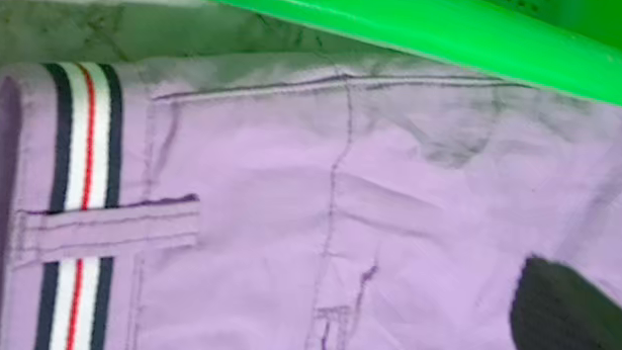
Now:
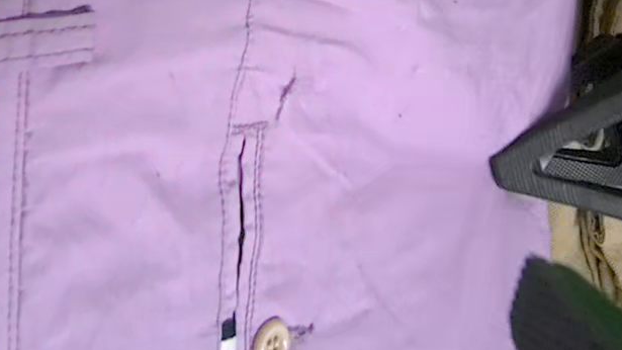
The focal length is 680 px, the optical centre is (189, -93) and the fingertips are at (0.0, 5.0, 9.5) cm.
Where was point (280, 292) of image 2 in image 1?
out of view
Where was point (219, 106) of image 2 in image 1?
[306, 290]
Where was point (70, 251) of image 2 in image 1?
out of view
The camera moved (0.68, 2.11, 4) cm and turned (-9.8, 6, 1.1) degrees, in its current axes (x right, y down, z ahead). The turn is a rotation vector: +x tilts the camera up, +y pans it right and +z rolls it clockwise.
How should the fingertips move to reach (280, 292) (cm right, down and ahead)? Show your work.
In image 1: out of view, so can't triangulate
Depth ≈ 21.4 cm
Right of the camera ≈ 2.9 cm
Down from the camera ≈ 11.4 cm
Offset = (right, down, depth) − fingertips = (2.9, 11.4, 21.4) − (0.0, 5.0, 9.5) = (2.9, 6.4, 11.9) cm
Between the fingers? no
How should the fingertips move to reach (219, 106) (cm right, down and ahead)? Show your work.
In image 1: (306, 290)
Lens distortion: small, but non-square pixels can throw off triangulation
Depth ≈ 19.7 cm
Right of the camera ≈ 0.9 cm
Down from the camera ≈ 5.4 cm
Offset = (right, down, depth) − fingertips = (0.9, 5.4, 19.7) − (0.0, 5.0, 9.5) = (0.9, 0.4, 10.2) cm
Between the fingers? no
